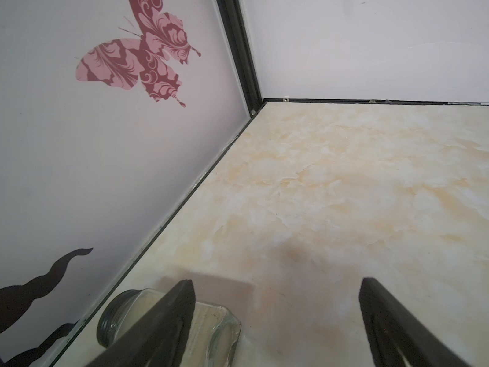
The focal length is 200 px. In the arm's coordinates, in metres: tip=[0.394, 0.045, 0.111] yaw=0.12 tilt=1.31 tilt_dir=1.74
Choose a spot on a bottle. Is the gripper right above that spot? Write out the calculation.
Bottle: pixel (215, 329)
Going straight down, the gripper lands at: (298, 345)
Error right in the picture: about -0.054 m
Error up in the picture: about 0.003 m
Picture right, in the arm's axes = (cos(yaw), sin(yaw)) = (cos(0.12), sin(0.12)) = (0.993, 0.120)
Picture up, in the arm's axes = (-sin(yaw), cos(yaw)) = (-0.120, 0.993)
Move = error right * picture right + error up * picture up = -0.054 * (0.993, 0.120) + 0.003 * (-0.120, 0.993) = (-0.054, -0.004) m
Target = tip + move = (0.394, 0.045) + (-0.054, -0.004) = (0.340, 0.041) m
Length of the move = sqrt((-0.054)^2 + (-0.004)^2) = 0.054 m
Lined up (within 0.02 m)? 0.054 >= 0.02, so no
